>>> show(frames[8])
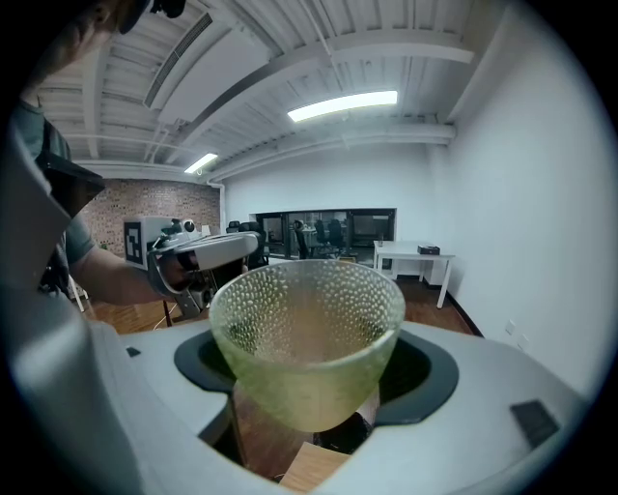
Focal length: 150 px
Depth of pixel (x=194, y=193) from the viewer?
3.61 m.
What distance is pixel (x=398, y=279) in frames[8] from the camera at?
2.56 m.
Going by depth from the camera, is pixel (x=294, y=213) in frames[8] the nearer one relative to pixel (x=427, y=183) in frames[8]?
No.
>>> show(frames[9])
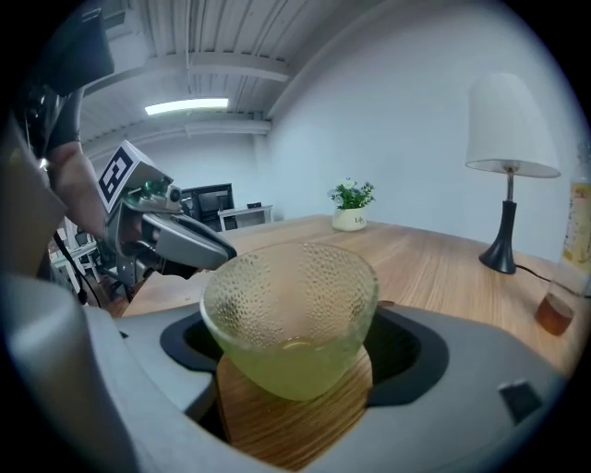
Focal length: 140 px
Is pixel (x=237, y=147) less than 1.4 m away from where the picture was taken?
No.
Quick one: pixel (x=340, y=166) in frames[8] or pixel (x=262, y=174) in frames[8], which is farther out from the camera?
Pixel (x=262, y=174) in frames[8].
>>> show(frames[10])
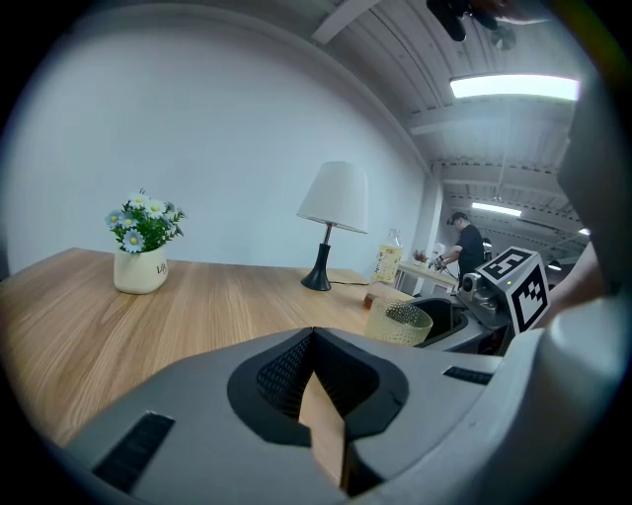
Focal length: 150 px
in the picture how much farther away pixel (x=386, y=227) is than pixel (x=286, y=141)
0.94 m.
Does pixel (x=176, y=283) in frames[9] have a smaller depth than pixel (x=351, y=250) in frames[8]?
Yes.
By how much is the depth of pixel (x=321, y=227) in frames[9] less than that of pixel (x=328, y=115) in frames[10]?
0.54 m.
